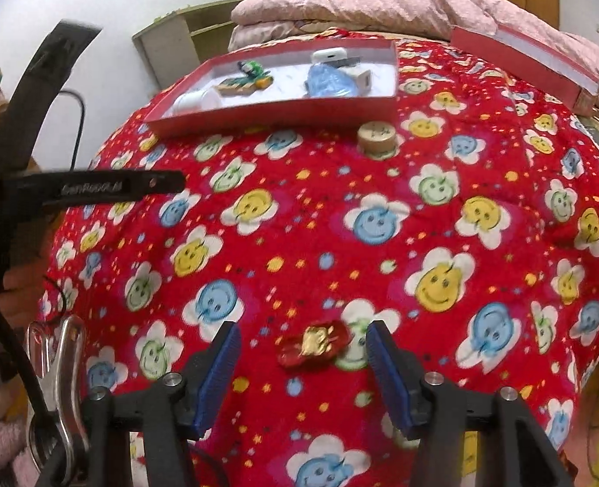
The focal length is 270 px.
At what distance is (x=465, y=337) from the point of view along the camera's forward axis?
10.8 cm

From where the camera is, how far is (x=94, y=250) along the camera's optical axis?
0.22 meters

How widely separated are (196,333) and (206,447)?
0.228ft

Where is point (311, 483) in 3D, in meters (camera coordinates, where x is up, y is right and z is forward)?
(-0.115, 0.005, 0.091)

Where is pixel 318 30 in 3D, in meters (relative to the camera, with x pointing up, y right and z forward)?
(0.670, 0.056, 0.653)

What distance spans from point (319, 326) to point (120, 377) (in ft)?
0.47

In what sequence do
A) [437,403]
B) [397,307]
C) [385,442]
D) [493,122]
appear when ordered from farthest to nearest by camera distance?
[493,122]
[397,307]
[385,442]
[437,403]

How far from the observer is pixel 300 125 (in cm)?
22.7

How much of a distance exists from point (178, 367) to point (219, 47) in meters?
2.01

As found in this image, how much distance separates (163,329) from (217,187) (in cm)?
11.8

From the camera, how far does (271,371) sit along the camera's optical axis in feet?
0.42

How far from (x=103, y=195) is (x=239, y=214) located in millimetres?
98

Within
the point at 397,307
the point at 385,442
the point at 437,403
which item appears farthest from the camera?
the point at 397,307

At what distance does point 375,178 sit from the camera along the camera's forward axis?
181 mm

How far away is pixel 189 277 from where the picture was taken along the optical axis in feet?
0.56

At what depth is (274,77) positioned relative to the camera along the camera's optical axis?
11.87 inches

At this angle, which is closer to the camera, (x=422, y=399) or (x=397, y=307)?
(x=422, y=399)

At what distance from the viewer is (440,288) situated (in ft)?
0.41

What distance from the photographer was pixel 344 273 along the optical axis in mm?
150

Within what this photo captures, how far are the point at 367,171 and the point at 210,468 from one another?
216 mm

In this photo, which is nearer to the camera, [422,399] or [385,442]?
[422,399]

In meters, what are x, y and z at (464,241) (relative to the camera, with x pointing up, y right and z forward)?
(0.002, 0.095, 0.136)

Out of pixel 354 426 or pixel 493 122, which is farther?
pixel 493 122
